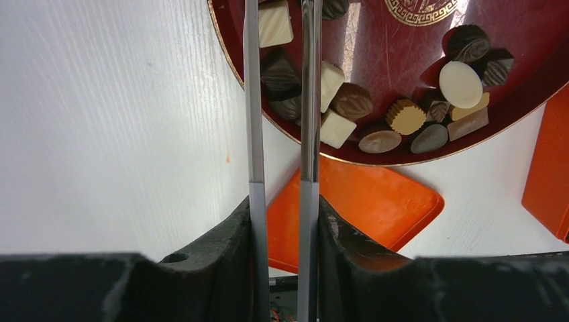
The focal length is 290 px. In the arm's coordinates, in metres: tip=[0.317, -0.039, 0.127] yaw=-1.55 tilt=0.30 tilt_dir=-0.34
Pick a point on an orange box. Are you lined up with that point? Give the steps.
Orange box: pixel (546, 194)
Going straight down, the gripper lands at: (272, 120)
Gap right in the image ≈ 0.300 m
Gap up in the image ≈ -0.110 m
Image right, in the arm's axes = (cos(yaw), sin(yaw)) = (cos(-1.55), sin(-1.55)) = (0.021, -1.000)
Image up, in the arm's axes = (-sin(yaw), cos(yaw)) = (1.000, 0.021)
Move = gap right * image right + gap up * image up = 0.300 * (0.021, -1.000) + (-0.110) * (1.000, 0.021) = (-0.104, -0.302) m
Target = tip + move = (0.317, -0.039) + (-0.104, -0.302) = (0.213, -0.341) m
Length of the move = sqrt((-0.104)^2 + (-0.302)^2) = 0.319 m
Lined up (within 0.02 m)? 0.319 >= 0.02, so no
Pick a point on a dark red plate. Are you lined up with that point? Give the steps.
Dark red plate: pixel (382, 41)
Going straight down, the gripper lands at: (272, 120)
Gap right in the image ≈ 0.087 m
Gap up in the image ≈ 0.050 m
Image right, in the arm's axes = (cos(yaw), sin(yaw)) = (cos(-1.55), sin(-1.55)) = (0.021, -1.000)
Image up, in the arm's axes = (-sin(yaw), cos(yaw)) = (1.000, 0.021)
Move = gap right * image right + gap up * image up = 0.087 * (0.021, -1.000) + 0.050 * (1.000, 0.021) = (0.052, -0.086) m
Target = tip + move = (0.317, -0.039) + (0.052, -0.086) = (0.369, -0.125) m
Length of the move = sqrt(0.052^2 + (-0.086)^2) = 0.100 m
Lined up (within 0.02 m)? 0.100 >= 0.02, so no
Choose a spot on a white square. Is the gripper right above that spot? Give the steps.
White square: pixel (337, 129)
Going straight down, the gripper lands at: (272, 120)
Gap right in the image ≈ 0.055 m
Gap up in the image ≈ -0.016 m
Image right, in the arm's axes = (cos(yaw), sin(yaw)) = (cos(-1.55), sin(-1.55)) = (0.021, -1.000)
Image up, in the arm's axes = (-sin(yaw), cos(yaw)) = (1.000, 0.021)
Move = gap right * image right + gap up * image up = 0.055 * (0.021, -1.000) + (-0.016) * (1.000, 0.021) = (-0.015, -0.055) m
Target = tip + move = (0.317, -0.039) + (-0.015, -0.055) = (0.302, -0.094) m
Length of the move = sqrt((-0.015)^2 + (-0.055)^2) = 0.057 m
Lined up (within 0.02 m)? 0.057 >= 0.02, so no
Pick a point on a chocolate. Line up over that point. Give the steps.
Chocolate: pixel (469, 41)
Going straight down, the gripper lands at: (272, 120)
Gap right in the image ≈ 0.148 m
Gap up in the image ≈ 0.052 m
Image right, in the arm's axes = (cos(yaw), sin(yaw)) = (cos(-1.55), sin(-1.55)) = (0.021, -1.000)
Image up, in the arm's axes = (-sin(yaw), cos(yaw)) = (1.000, 0.021)
Move = gap right * image right + gap up * image up = 0.148 * (0.021, -1.000) + 0.052 * (1.000, 0.021) = (0.055, -0.147) m
Target = tip + move = (0.317, -0.039) + (0.055, -0.147) = (0.372, -0.186) m
Length of the move = sqrt(0.055^2 + (-0.147)^2) = 0.157 m
Lined up already (within 0.02 m)? 0.157 >= 0.02, so no
